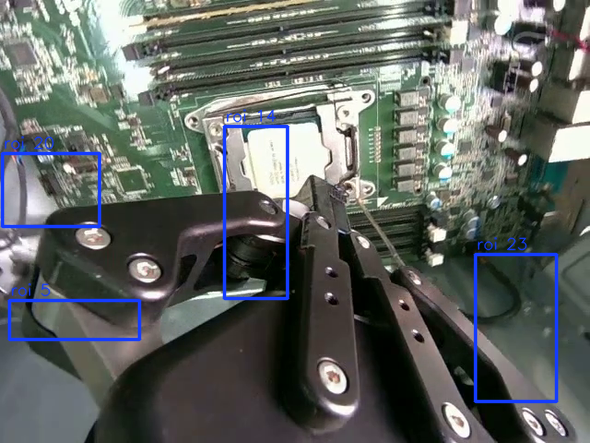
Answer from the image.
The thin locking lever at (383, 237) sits 9 inches from the camera.
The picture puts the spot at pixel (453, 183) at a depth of 9 inches.
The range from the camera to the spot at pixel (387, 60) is 7 inches.
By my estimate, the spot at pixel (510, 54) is 7 inches from the camera.
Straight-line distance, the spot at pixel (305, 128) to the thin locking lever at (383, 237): 4 inches.
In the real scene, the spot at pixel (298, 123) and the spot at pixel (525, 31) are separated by 5 inches, point to point.
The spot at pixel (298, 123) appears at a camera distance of 8 inches.
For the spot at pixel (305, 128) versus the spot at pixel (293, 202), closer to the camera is the spot at pixel (293, 202).
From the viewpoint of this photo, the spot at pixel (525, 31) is 7 inches away.
